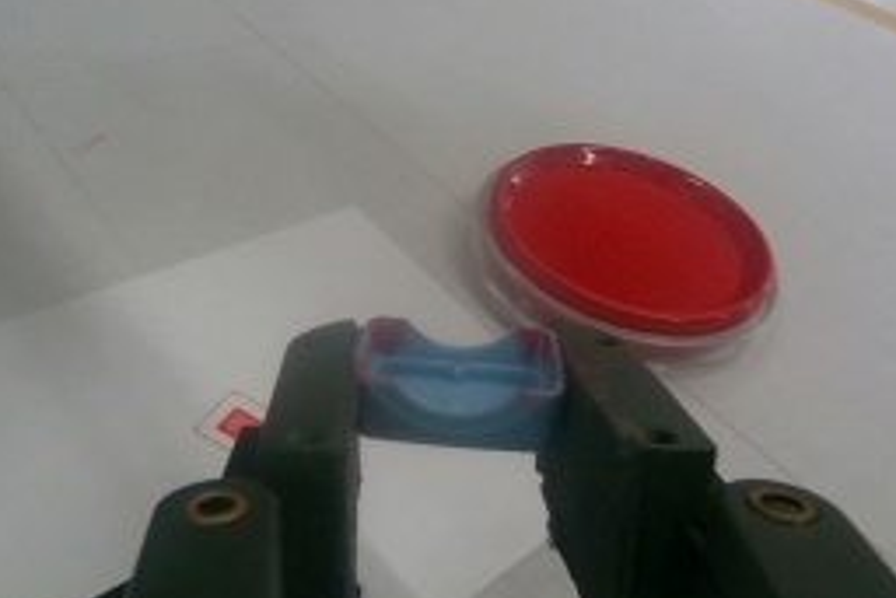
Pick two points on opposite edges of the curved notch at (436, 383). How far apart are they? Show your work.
Real size ≈ 2.3 cm
Edge pixels: (357, 378), (563, 393)
Size in the image = sqrt((563 - 357)^2 + (393 - 378)^2) = 207 px
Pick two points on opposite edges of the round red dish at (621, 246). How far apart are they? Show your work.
Real size ≈ 7.4 cm
Edge pixels: (486, 200), (771, 297)
Size in the image = sqrt((771 - 486)^2 + (297 - 200)^2) = 301 px
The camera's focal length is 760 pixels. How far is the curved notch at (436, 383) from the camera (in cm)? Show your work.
Depth = focal length * real size / size in the image = 760 * 2.3 / 207 = 8.4 cm
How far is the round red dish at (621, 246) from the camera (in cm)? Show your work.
Depth = focal length * real size / size in the image = 760 * 7.4 / 301 = 18.7 cm
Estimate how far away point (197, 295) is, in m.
0.182
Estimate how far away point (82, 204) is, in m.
0.199
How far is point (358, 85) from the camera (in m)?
0.263
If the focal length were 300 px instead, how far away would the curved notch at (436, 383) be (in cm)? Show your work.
Depth = focal length * real size / size in the image = 300 * 2.3 / 207 = 3.3 cm
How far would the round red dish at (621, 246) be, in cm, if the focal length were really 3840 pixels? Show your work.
Depth = focal length * real size / size in the image = 3840 * 7.4 / 301 = 94.4 cm
